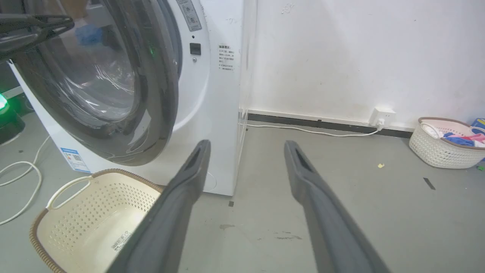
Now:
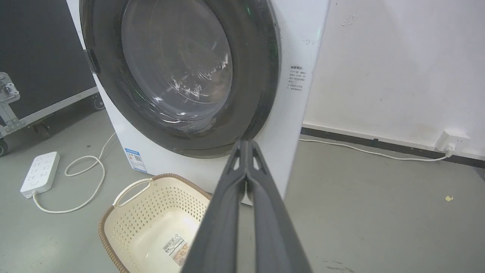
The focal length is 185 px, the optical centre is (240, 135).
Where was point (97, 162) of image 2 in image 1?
[31, 167]
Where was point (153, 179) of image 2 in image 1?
[93, 176]
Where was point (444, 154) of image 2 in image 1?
[376, 128]
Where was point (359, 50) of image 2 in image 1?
[298, 37]
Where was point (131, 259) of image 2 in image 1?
[76, 263]
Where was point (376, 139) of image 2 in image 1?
[319, 120]
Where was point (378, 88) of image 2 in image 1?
[317, 72]
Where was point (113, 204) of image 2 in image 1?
[47, 207]
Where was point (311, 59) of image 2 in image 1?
[236, 38]
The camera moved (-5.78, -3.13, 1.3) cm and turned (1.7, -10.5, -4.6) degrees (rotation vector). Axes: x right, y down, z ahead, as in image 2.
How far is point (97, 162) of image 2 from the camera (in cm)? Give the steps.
Match in image 1: (31, 167)
Lens distortion: too large to triangulate
Estimated depth ≈ 84.0 cm
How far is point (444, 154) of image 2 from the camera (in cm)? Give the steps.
Match in image 1: (376, 128)
Lens distortion: too large to triangulate
Estimated depth ≈ 82.2 cm
